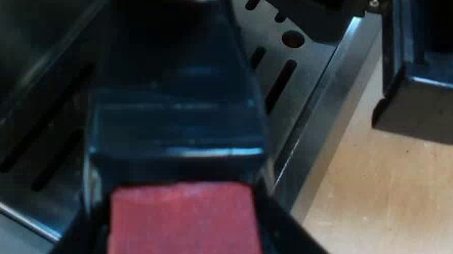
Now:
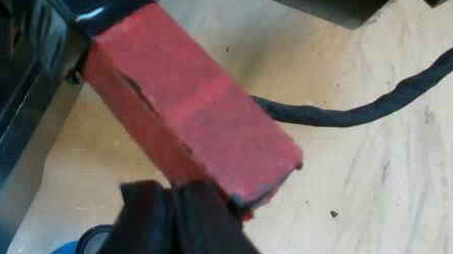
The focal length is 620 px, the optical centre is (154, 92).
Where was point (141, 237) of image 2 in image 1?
on the gripper
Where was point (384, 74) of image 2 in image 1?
out of view
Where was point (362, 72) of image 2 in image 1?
out of view
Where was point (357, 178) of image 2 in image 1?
out of view
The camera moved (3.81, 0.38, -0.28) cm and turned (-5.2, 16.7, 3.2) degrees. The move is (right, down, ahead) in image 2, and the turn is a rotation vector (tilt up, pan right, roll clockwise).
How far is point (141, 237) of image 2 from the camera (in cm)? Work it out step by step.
Same point in image 1: it moves with the camera, so can't triangulate
Depth by eye ~ 9.4 cm
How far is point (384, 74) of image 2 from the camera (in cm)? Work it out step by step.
Same point in image 1: out of view, so can't triangulate
Depth by eye ~ 40.3 cm
